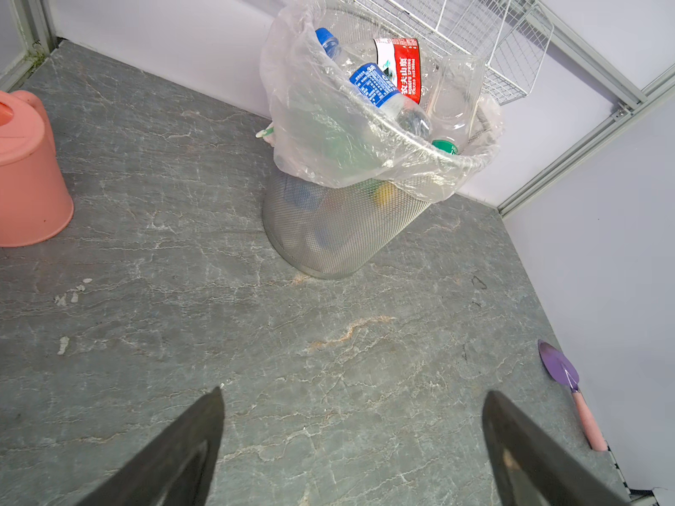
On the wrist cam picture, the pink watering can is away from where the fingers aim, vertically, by 3 centimeters up.
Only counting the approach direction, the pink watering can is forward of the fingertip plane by 19 centimeters.
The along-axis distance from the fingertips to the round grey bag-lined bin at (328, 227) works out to 29 centimeters.
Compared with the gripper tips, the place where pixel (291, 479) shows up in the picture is lower.
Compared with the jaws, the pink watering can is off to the left.
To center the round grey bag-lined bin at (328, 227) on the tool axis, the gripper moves 2 centimeters left and 6 centimeters down.
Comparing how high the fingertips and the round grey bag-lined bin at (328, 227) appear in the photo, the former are lower.
